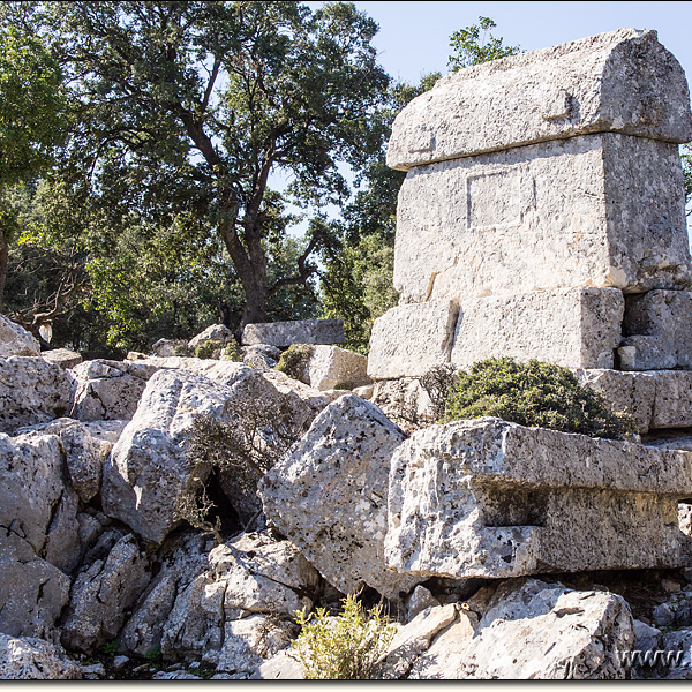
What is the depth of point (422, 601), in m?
6.266
